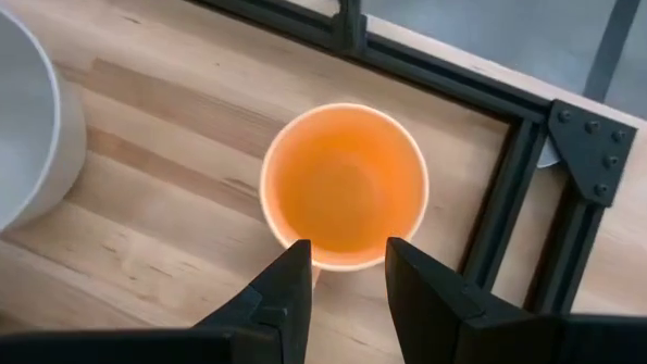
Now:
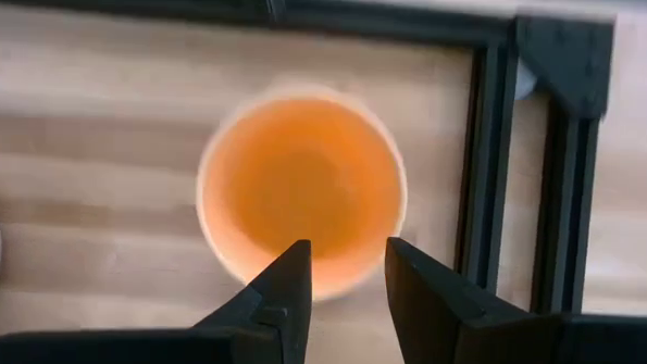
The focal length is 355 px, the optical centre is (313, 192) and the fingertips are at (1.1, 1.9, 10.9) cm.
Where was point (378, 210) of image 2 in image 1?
[395, 222]
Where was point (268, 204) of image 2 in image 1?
[304, 197]
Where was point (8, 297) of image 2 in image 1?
[71, 208]
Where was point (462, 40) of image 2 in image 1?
[504, 109]
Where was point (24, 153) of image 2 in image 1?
[122, 101]
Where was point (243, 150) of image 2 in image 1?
[304, 144]
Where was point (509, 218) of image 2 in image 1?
[505, 270]
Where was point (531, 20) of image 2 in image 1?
[565, 107]
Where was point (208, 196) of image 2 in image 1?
[268, 177]
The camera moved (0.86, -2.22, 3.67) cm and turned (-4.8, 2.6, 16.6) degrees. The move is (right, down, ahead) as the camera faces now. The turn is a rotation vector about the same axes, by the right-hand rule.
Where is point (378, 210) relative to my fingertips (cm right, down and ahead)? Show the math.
Match in image 1: (395, 222)
Lens distortion: small
Without the rotation = (395, 222) rotated by (4.8, -2.6, -16.6) degrees = (379, 170)
Parallax in y = 170 - 210 = -40 px
Pixels from centre = 170 - 192 = -22 px
Depth = (focal length × move down - pixels from centre × move ahead) / parallax = (355 × (-2.22) - (-22) × 3.67) / (-40) = (-788.1 - (-80.74)) / (-40) = -707.36 / (-40) = 17.7 cm
Right of the camera = (x - centre x) × depth / focal length = (378 - 313) × 17.7 / 355 = 3.2 cm
Down from the camera = (y - centre y) × depth / focal length = (210 - 192) × 17.7 / 355 = 0.9 cm
Offset = (right, down, depth) - fingertips = (3.2, 0.9, 17.7) - (1.1, 1.9, 10.9) = (2.1, -1.0, 6.8) cm
Between the fingers? no
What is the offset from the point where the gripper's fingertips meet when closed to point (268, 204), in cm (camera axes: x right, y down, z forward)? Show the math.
Match in image 1: (304, 197)
Lens distortion: small
Without the rotation = (304, 197) rotated by (4.8, -2.6, -16.6) degrees = (286, 172)
Parallax in y = 172 - 204 = -32 px
Pixels from centre = 172 - 192 = -20 px
Depth = (focal length × move down - pixels from centre × move ahead) / parallax = (355 × (-2.22) - (-20) × 3.67) / (-32) = (-788.1 - (-73.4)) / (-32) = -714.7 / (-32) = 22.3 cm
Right of the camera = (x - centre x) × depth / focal length = (268 - 313) × 22.3 / 355 = -2.8 cm
Down from the camera = (y - centre y) × depth / focal length = (204 - 192) × 22.3 / 355 = 0.8 cm
Offset = (right, down, depth) - fingertips = (-2.8, 0.8, 22.3) - (1.1, 1.9, 10.9) = (-3.9, -1.1, 11.4) cm
Between the fingers? no
